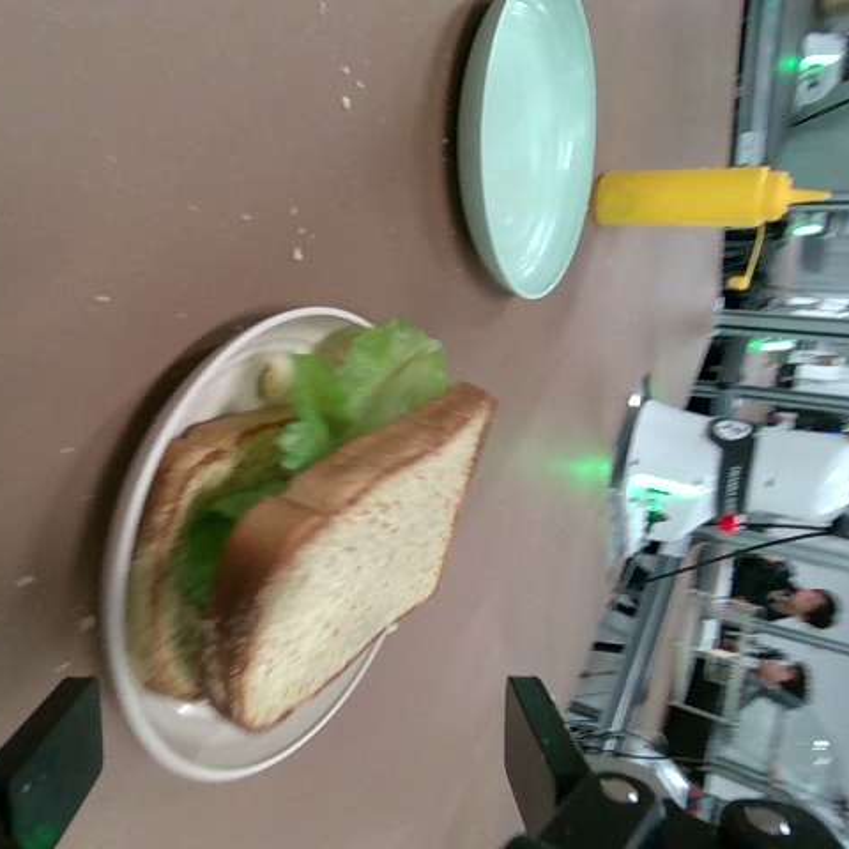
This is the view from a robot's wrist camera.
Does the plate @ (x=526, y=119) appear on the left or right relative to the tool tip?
Right.
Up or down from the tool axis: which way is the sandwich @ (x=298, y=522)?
Up.
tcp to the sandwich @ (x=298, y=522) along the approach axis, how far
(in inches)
Approx. 2.3 inches.
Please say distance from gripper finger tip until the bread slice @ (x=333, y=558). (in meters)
Approx. 0.073 meters.
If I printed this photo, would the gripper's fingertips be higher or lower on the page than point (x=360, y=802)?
Higher.
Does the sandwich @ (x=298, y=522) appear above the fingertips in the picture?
Yes.
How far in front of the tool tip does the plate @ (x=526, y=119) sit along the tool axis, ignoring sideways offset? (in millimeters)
Approx. 330 millimeters.
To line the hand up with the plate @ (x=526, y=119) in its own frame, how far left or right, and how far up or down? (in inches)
Right: 5.2 inches and up: 9.9 inches.
